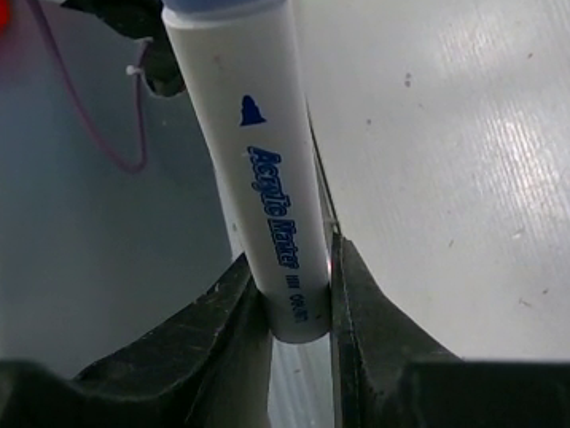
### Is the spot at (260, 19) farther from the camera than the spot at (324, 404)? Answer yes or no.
No.

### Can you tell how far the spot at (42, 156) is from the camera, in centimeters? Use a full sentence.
The distance between the camera and the spot at (42, 156) comes out to 70.5 centimetres.

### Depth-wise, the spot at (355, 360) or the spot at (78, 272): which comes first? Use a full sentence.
Checking the spot at (355, 360) against the spot at (78, 272), the one with less depth is the spot at (355, 360).

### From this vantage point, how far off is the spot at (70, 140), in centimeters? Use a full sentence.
The camera depth at the spot at (70, 140) is 67.0 centimetres.

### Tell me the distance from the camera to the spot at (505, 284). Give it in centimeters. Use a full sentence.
The spot at (505, 284) lies at roughly 37.2 centimetres from the camera.

